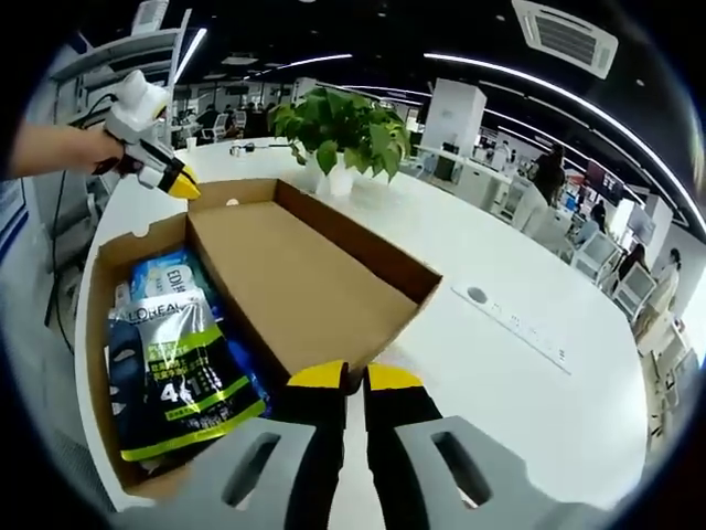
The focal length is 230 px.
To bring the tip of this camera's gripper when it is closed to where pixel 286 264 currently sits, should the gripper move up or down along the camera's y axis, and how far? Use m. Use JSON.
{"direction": "up", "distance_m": 0.052}

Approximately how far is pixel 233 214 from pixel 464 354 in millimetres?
360

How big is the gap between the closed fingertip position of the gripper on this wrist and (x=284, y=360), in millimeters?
57

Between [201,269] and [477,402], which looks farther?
[201,269]

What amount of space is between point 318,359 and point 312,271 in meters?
0.098

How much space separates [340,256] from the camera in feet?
0.834

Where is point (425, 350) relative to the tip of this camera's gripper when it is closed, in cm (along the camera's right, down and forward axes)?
(7.6, 5.4, 13.4)

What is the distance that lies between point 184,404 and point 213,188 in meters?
0.276

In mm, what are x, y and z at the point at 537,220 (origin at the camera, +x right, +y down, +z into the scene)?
(1963, -437, 1894)

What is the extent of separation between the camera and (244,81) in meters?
4.239

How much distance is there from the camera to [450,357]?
0.256 m

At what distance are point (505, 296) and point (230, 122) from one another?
5572 millimetres

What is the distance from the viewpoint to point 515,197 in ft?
7.102

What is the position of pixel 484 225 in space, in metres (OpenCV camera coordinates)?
(0.428, -0.116, 0.673)

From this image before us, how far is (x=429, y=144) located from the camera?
4783mm

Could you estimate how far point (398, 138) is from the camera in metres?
0.509

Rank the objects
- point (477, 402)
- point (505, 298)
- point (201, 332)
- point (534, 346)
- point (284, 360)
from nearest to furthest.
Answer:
point (284, 360) < point (201, 332) < point (477, 402) < point (534, 346) < point (505, 298)

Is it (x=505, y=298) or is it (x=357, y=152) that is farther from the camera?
(x=357, y=152)

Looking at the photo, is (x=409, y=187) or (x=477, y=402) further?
(x=409, y=187)

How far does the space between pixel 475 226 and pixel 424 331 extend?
0.496 metres

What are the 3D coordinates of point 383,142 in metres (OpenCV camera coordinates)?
(0.065, -0.264, 0.470)

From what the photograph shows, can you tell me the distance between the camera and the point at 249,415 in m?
0.115

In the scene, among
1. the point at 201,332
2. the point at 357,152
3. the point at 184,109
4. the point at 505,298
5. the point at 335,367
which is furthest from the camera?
the point at 184,109

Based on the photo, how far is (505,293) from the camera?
1.269 ft

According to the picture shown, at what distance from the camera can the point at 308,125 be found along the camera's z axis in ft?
1.498

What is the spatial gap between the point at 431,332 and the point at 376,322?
0.461 feet

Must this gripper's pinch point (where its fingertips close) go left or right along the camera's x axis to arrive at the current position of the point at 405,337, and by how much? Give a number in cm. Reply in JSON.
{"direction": "right", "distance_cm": 5.2}
